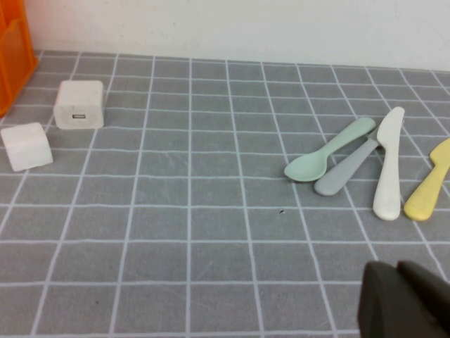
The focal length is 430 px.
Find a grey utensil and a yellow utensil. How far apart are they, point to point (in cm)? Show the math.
Grey utensil: at (348, 172), depth ~ 46.5 cm
Yellow utensil: at (429, 186), depth ~ 47.0 cm
Difference across the image ~ 9.0 cm
Depth difference = 47.0 - 46.5 = 0.5 cm
Straight-line distance = sqrt(difference across the image**2 + depth difference**2) = sqrt(9.0**2 + 0.5**2) = 9.0 cm
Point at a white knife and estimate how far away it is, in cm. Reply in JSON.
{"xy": [388, 165], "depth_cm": 47.9}
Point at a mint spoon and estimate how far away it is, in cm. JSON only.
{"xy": [316, 158], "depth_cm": 48.3}
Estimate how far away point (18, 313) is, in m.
0.32
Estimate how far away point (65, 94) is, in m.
0.49
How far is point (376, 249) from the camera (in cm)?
40.4
